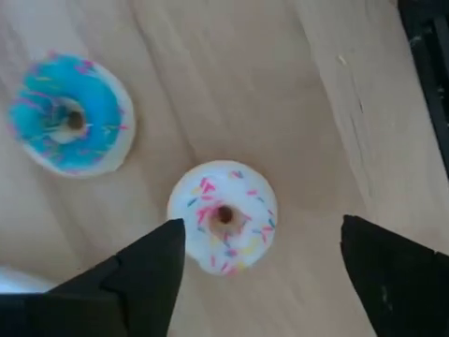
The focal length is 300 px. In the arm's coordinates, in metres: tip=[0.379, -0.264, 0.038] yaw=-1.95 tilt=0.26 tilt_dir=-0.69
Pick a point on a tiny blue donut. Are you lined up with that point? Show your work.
Tiny blue donut: at (72, 115)
Spot straight below the gripper: (253, 213)
Offset right in the picture ≈ -0.076 m
Offset up in the picture ≈ 0.041 m
Picture right, in the arm's axes = (cos(yaw), sin(yaw)) = (cos(-1.95), sin(-1.95)) = (-0.370, -0.929)
Picture up, in the arm's axes = (-sin(yaw), cos(yaw)) = (0.929, -0.370)
Move = offset right * picture right + offset up * picture up = -0.076 * (-0.370, -0.929) + 0.041 * (0.929, -0.370) = (0.066, 0.055) m
Target = tip + move = (0.379, -0.264) + (0.066, 0.055) = (0.445, -0.209) m
Distance to move = sqrt(0.066^2 + 0.055^2) = 0.086 m
Lined up (within 0.02 m)? 0.086 >= 0.02, so no
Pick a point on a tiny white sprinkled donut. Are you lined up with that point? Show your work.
Tiny white sprinkled donut: at (223, 217)
Spot straight below the gripper: (253, 213)
Offset right in the picture ≈ -0.012 m
Offset up in the picture ≈ -0.003 m
Picture right, in the arm's axes = (cos(yaw), sin(yaw)) = (cos(-1.95), sin(-1.95)) = (-0.370, -0.929)
Picture up, in the arm's axes = (-sin(yaw), cos(yaw)) = (0.929, -0.370)
Move = offset right * picture right + offset up * picture up = -0.012 * (-0.370, -0.929) + (-0.003) * (0.929, -0.370) = (0.002, 0.012) m
Target = tip + move = (0.379, -0.264) + (0.002, 0.012) = (0.381, -0.252) m
Distance to move = sqrt(0.002^2 + 0.012^2) = 0.012 m
Lined up (within 0.02 m)? 0.012 < 0.02, so yes
